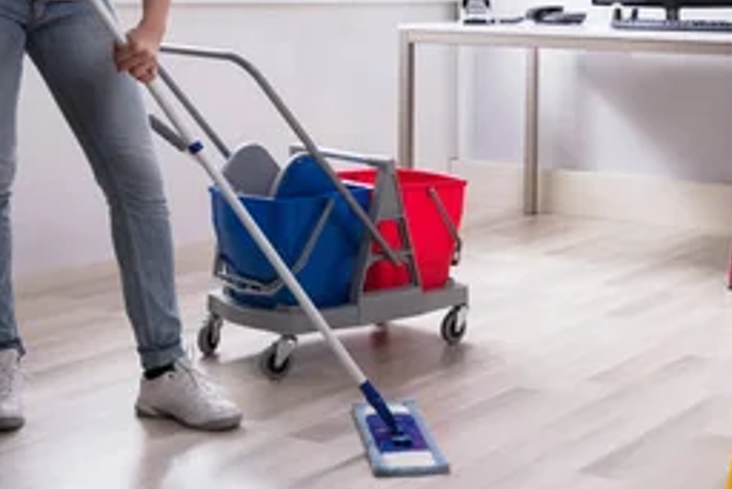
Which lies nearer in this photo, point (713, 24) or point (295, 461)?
point (295, 461)

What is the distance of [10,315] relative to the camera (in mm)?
2964

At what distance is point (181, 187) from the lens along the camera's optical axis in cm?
457

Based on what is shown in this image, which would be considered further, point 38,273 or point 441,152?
point 441,152

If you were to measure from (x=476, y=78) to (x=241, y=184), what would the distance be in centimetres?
233

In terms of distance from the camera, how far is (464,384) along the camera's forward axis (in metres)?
3.14

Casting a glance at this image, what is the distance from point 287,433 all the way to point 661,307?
1.36 meters

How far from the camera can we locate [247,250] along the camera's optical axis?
3.23 metres

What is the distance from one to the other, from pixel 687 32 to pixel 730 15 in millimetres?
523

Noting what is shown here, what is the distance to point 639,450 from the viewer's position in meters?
2.71

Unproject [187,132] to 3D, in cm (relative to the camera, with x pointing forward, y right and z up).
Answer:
(284, -32, 20)

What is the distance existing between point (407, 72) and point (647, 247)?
0.91m

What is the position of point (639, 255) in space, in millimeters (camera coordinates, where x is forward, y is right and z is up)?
(4555, 797, -35)

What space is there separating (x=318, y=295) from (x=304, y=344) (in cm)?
21

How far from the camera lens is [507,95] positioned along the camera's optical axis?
5.47m

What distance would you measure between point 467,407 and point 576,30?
5.93ft

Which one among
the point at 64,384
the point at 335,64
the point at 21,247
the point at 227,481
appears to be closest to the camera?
the point at 227,481

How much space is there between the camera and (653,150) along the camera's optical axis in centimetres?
513

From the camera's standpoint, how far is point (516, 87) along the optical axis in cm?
544

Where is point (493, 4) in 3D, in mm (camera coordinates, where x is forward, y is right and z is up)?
(5456, 444, 841)

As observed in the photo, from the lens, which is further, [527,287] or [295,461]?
[527,287]

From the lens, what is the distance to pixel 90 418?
2938mm

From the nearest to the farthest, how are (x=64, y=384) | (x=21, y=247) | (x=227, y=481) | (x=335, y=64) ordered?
(x=227, y=481)
(x=64, y=384)
(x=21, y=247)
(x=335, y=64)
